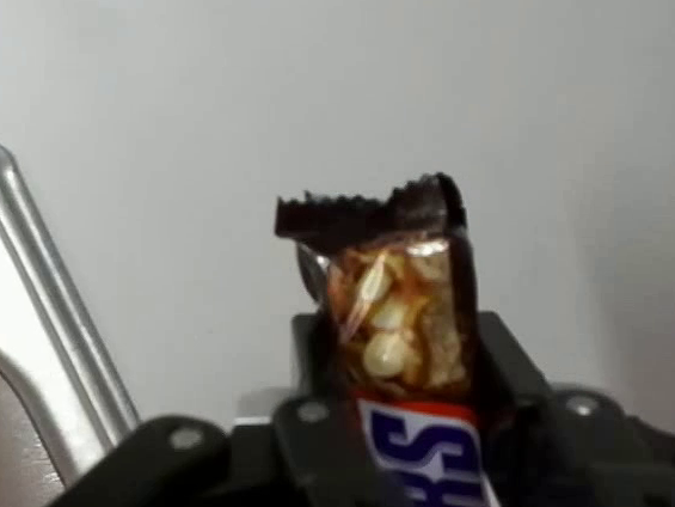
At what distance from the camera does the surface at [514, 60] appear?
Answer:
9.3 in
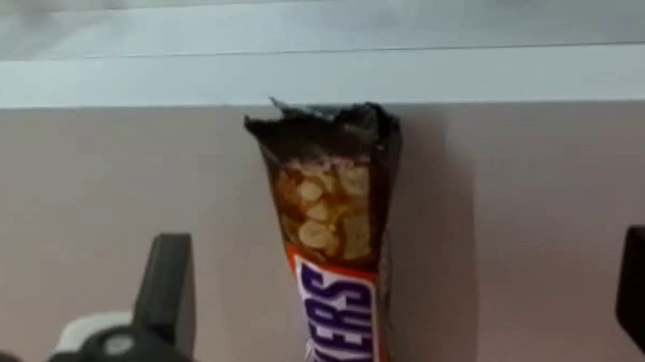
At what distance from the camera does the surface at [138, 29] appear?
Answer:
28.2 in
